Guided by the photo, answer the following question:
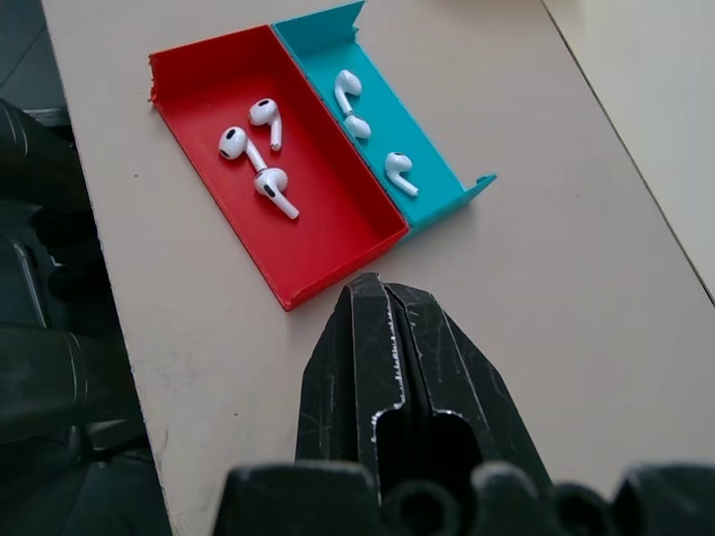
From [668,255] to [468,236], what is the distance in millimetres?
172

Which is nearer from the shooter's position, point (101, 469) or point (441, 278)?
point (441, 278)

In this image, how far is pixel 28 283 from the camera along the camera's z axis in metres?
0.80

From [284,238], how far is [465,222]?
0.12 metres

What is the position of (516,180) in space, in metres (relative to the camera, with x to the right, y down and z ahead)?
(0.117, -0.061, 0.312)

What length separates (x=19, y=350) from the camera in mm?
355

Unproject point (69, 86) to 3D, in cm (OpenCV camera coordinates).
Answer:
(-15.7, -10.1, 24.4)

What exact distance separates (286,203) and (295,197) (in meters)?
0.01

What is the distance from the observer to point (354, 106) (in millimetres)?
291

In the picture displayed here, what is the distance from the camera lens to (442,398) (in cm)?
6.1

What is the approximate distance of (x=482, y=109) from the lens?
12.87 inches

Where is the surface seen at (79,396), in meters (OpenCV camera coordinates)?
(-0.245, 0.118, 0.395)

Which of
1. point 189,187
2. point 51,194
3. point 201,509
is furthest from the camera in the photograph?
point 51,194

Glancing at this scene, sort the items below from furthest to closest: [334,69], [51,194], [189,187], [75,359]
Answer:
[51,194], [75,359], [334,69], [189,187]

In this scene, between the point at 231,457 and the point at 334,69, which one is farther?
the point at 334,69

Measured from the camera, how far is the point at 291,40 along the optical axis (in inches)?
11.00

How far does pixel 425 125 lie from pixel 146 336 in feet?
0.72

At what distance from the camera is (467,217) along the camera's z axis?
28.8 centimetres

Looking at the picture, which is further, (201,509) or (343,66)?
(343,66)

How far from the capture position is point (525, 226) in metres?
0.30

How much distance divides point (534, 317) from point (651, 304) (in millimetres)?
103

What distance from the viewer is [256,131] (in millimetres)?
263

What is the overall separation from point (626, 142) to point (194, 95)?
33.5cm
